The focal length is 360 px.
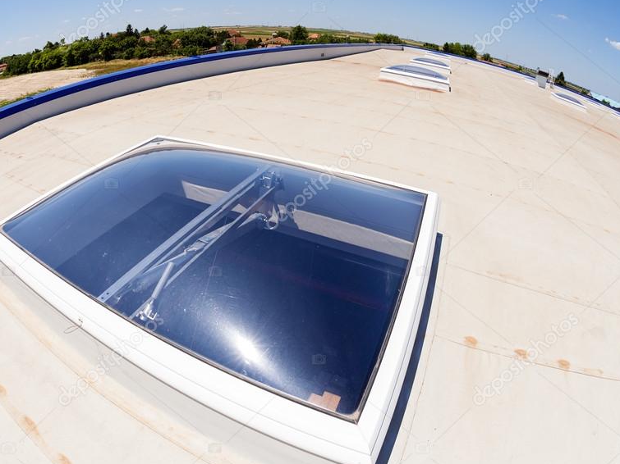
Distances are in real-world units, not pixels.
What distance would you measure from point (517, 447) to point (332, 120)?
6418 mm

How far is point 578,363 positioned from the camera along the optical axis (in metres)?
3.01

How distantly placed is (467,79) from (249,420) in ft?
53.6

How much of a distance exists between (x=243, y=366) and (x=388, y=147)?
5.37 meters

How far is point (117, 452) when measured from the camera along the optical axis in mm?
1938

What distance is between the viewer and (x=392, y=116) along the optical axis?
8.04 meters

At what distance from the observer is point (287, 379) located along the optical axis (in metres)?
1.74

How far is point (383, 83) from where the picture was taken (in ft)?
36.9

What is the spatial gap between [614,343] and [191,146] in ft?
13.8

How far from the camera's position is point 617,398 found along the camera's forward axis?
9.27 feet

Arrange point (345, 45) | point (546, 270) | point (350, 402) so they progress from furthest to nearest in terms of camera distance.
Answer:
point (345, 45), point (546, 270), point (350, 402)

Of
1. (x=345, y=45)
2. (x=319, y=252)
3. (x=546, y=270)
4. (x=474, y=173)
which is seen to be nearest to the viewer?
(x=319, y=252)

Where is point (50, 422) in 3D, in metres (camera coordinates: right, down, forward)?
(-1.54, 1.13, 2.02)

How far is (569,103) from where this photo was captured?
14.2 m

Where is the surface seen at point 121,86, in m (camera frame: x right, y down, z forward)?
(-4.68, -3.61, 8.53)

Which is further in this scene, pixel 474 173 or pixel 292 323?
pixel 474 173

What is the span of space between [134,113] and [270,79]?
4887 mm

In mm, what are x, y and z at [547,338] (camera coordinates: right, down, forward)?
(1918, 866, 3185)

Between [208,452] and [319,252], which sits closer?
[208,452]

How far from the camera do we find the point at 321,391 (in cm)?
171

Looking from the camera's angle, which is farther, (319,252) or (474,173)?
(474,173)

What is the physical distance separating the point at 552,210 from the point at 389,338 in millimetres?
4244

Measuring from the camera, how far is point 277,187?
10.3 ft
